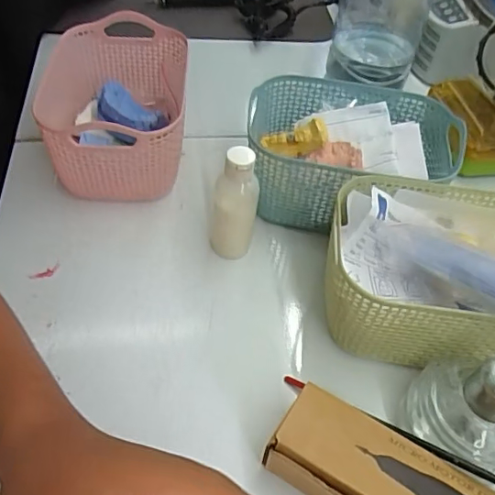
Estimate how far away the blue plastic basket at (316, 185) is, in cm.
46.4
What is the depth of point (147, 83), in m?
0.443
